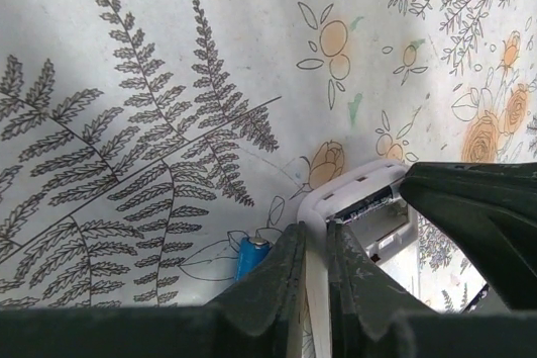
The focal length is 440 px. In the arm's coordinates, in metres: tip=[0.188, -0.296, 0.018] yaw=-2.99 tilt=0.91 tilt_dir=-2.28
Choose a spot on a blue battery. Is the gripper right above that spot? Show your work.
Blue battery: at (255, 246)
Going straight down, the gripper lands at: (302, 225)
Error right in the image ≈ -0.023 m
Error up in the image ≈ 0.001 m
Image right, in the arm's axes = (cos(yaw), sin(yaw)) = (cos(-2.99), sin(-2.99)) = (-0.989, -0.151)
Image up, in the arm's axes = (-sin(yaw), cos(yaw)) = (0.151, -0.989)
Move = error right · image right + error up · image up = -0.023 · (-0.989, -0.151) + 0.001 · (0.151, -0.989) = (0.023, 0.002) m
Target = tip + move = (0.188, -0.296) + (0.023, 0.002) = (0.211, -0.294) m
Length of the move = √(0.023² + 0.002²) = 0.023 m
Lined up (within 0.02 m)? 0.023 ≥ 0.02, so no
